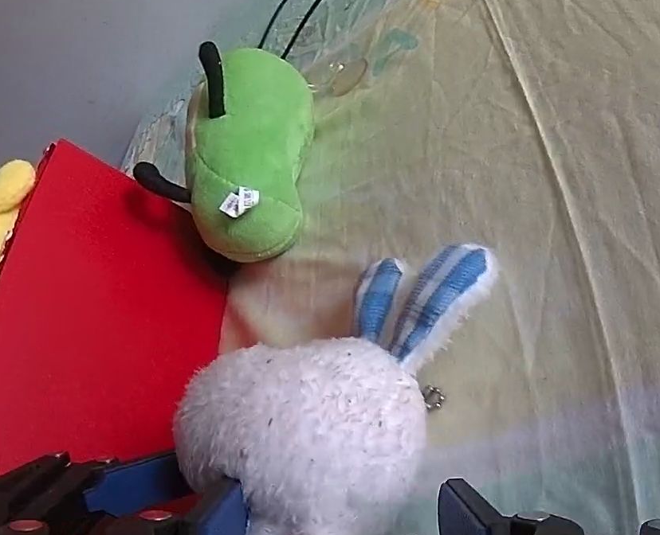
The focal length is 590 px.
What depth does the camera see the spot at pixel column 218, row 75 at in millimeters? That's 293 millimeters.
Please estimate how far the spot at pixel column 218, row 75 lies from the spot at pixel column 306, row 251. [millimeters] About 103 millimeters.
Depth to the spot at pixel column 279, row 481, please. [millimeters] It's about 127 millimeters away.
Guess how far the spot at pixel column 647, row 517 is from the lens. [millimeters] I'd estimate 124 millimeters.
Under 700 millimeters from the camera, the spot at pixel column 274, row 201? Yes
